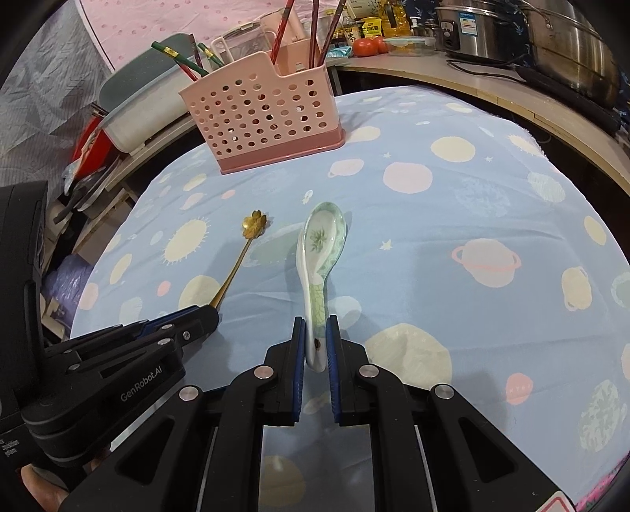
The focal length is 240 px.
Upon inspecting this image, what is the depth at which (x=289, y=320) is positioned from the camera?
153 millimetres

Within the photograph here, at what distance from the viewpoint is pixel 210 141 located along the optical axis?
11.24 inches

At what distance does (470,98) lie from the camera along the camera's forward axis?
304mm

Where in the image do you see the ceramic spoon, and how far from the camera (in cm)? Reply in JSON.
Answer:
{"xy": [321, 252], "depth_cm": 16.0}

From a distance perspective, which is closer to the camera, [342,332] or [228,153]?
[342,332]

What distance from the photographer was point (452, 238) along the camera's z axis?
0.15 metres

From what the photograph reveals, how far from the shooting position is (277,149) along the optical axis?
283mm

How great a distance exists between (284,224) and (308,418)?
0.15 meters

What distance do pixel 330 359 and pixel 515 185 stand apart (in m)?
0.23

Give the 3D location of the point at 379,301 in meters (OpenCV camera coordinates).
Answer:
(0.038, 0.022, 0.143)

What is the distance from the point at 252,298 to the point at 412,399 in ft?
0.44

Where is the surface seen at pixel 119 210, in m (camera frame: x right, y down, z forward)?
(-0.641, -0.178, 0.588)

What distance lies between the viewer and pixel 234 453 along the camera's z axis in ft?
0.14

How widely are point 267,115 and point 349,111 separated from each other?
17.4 centimetres

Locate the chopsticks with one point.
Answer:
[314, 31]

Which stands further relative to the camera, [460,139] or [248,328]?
[460,139]

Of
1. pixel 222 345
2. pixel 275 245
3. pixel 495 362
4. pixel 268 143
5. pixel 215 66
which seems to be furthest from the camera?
pixel 215 66

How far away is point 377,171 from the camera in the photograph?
22.2cm

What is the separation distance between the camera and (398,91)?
388 mm
